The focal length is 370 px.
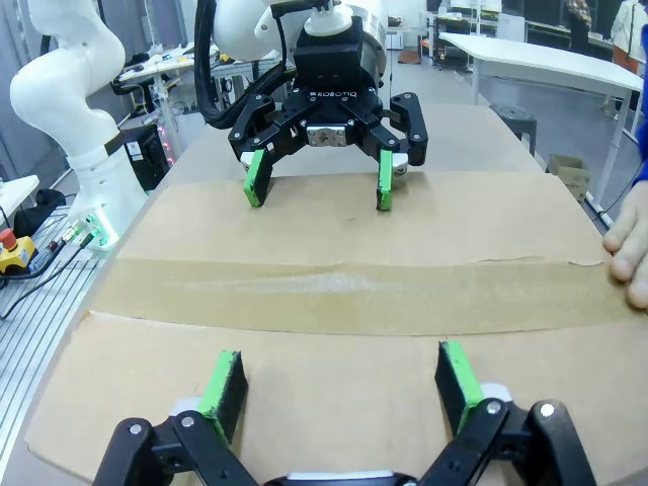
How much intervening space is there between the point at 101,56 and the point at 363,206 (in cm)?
54.6

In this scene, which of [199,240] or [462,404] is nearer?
[462,404]

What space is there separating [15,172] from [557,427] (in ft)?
11.92

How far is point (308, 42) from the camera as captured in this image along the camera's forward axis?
249mm

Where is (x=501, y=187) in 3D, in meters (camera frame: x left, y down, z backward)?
(-0.138, -0.050, -0.262)

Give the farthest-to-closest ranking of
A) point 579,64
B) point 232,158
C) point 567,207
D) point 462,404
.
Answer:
point 579,64 → point 232,158 → point 567,207 → point 462,404

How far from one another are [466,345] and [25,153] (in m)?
3.68

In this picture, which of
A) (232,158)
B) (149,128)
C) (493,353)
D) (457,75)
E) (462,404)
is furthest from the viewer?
(457,75)

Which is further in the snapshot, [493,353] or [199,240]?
[199,240]

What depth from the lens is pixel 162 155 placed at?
1964 millimetres

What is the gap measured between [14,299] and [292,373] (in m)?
0.72

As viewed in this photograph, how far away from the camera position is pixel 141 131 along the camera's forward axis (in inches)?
69.95

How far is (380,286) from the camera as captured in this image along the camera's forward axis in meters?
0.20

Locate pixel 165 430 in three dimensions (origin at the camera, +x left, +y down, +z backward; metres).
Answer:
(0.047, 0.053, -0.093)

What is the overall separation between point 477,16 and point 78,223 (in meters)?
4.85

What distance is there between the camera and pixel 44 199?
3.536 ft

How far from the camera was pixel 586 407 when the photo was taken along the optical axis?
0.12 meters

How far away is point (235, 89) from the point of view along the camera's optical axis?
2086 millimetres

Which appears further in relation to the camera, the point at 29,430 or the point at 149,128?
the point at 149,128

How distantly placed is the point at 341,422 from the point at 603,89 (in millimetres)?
1697

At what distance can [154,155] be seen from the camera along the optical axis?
6.105 feet

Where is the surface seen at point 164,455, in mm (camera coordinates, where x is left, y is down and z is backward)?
(46, 59, -88)

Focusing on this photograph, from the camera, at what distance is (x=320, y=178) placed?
0.953 feet
